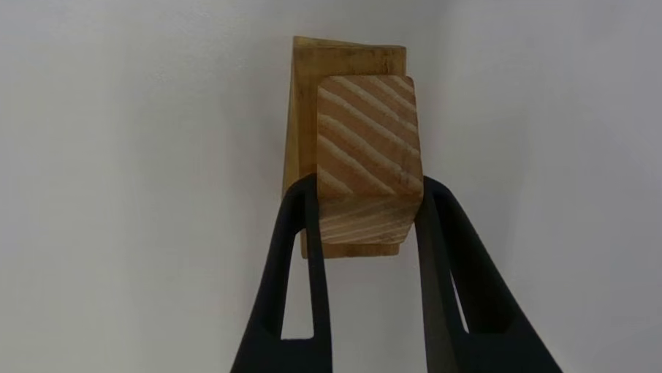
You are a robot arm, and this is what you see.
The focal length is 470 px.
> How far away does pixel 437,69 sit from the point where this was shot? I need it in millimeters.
Pixel 437,69 sits about 168 mm away.
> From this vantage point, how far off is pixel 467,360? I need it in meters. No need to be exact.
Estimated at 0.07 m.
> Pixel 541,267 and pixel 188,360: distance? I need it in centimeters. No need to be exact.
~15 cm
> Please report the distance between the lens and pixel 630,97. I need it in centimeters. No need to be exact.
It's roughly 18 cm from the lens.
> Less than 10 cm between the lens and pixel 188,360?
No
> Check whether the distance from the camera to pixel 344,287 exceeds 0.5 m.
No
